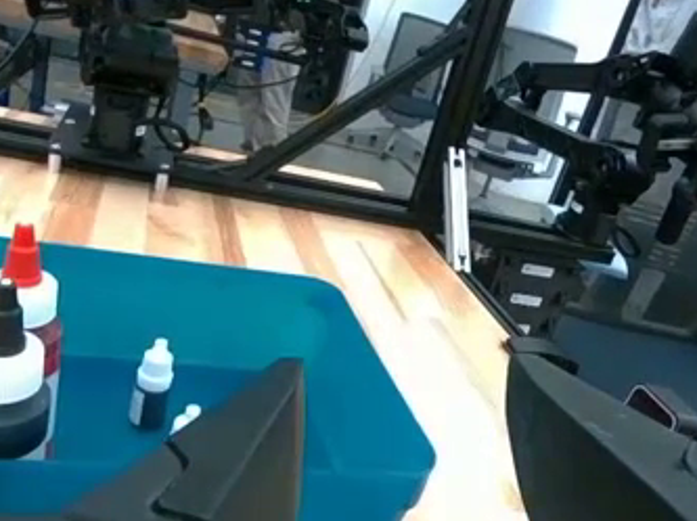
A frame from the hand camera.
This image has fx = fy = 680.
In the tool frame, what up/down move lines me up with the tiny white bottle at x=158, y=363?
For the arm to point straight at the tiny white bottle at x=158, y=363, its up/down shift in the gripper's own frame is 4.2 inches down.

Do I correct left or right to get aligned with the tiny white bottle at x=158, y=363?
Relative to the gripper, the tiny white bottle at x=158, y=363 is on the left.

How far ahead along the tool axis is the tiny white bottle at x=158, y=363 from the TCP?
The approach depth from the fingertips to the tiny white bottle at x=158, y=363 is about 8.4 inches.

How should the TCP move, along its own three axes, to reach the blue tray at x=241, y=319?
In the end effector's own frame, reaching the blue tray at x=241, y=319 takes a move of 3.1 inches left, 4.7 inches down and 11.7 inches forward.

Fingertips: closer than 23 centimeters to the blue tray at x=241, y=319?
Nope

